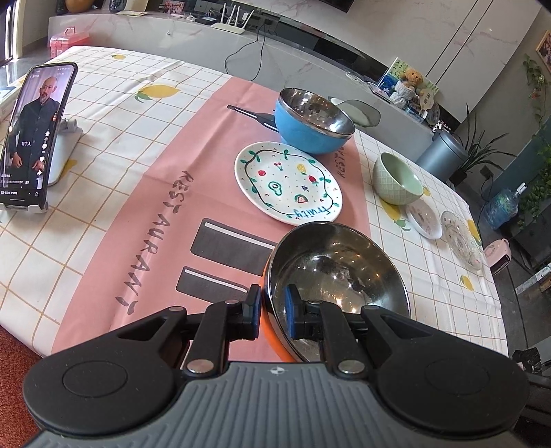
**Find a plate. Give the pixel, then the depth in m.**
(x=288, y=183), 0.315 metres

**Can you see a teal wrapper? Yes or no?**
no

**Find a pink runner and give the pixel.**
(x=145, y=214)

